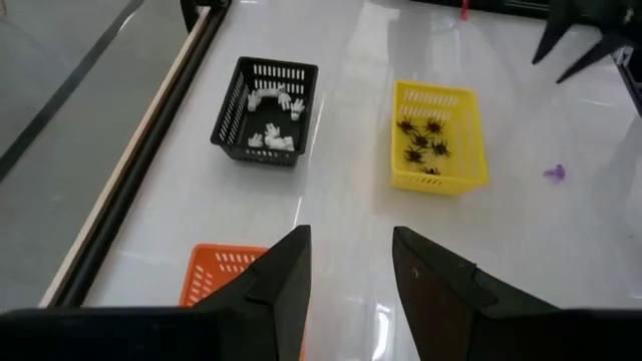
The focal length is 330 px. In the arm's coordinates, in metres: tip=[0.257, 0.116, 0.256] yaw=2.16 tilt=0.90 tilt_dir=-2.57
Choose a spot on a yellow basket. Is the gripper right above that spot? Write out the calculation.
Yellow basket: pixel (426, 101)
Where the gripper would land: (327, 337)
Offset right in the image ≈ 0.142 m
Offset up in the image ≈ 0.304 m
Image right, in the arm's axes = (cos(yaw), sin(yaw)) = (cos(2.16), sin(2.16)) = (-0.556, 0.831)
Image up, in the arm's axes = (-sin(yaw), cos(yaw)) = (-0.831, -0.556)
Move = offset right × image right + offset up × image up = 0.142 × (-0.556, 0.831) + 0.304 × (-0.831, -0.556) = (-0.332, -0.051) m
Goal = tip + move = (0.257, 0.116) + (-0.332, -0.051) = (-0.075, 0.065) m
Length of the move = √((-0.332)² + (-0.051)²) = 0.336 m
Lined up (within 0.02 m)? 0.336 ≥ 0.02, so no
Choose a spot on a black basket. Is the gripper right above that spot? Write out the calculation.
Black basket: pixel (259, 73)
Where the gripper would land: (327, 337)
Offset right in the image ≈ -0.101 m
Offset up in the image ≈ 0.343 m
Image right, in the arm's axes = (cos(yaw), sin(yaw)) = (cos(2.16), sin(2.16)) = (-0.556, 0.831)
Image up, in the arm's axes = (-sin(yaw), cos(yaw)) = (-0.831, -0.556)
Move = offset right × image right + offset up × image up = -0.101 × (-0.556, 0.831) + 0.343 × (-0.831, -0.556) = (-0.229, -0.275) m
Goal = tip + move = (0.257, 0.116) + (-0.229, -0.275) = (0.028, -0.159) m
Length of the move = √((-0.229)² + (-0.275)²) = 0.358 m
Lined up (within 0.02 m)? 0.358 ≥ 0.02, so no
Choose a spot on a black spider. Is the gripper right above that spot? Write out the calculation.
Black spider: pixel (413, 154)
Where the gripper would land: (327, 337)
Offset right in the image ≈ 0.119 m
Offset up in the image ≈ 0.231 m
Image right, in the arm's axes = (cos(yaw), sin(yaw)) = (cos(2.16), sin(2.16)) = (-0.556, 0.831)
Image up, in the arm's axes = (-sin(yaw), cos(yaw)) = (-0.831, -0.556)
Move = offset right × image right + offset up × image up = 0.119 × (-0.556, 0.831) + 0.231 × (-0.831, -0.556) = (-0.258, -0.030) m
Goal = tip + move = (0.257, 0.116) + (-0.258, -0.030) = (-0.001, 0.086) m
Length of the move = √((-0.258)² + (-0.030)²) = 0.260 m
Lined up (within 0.02 m)? 0.260 ≥ 0.02, so no
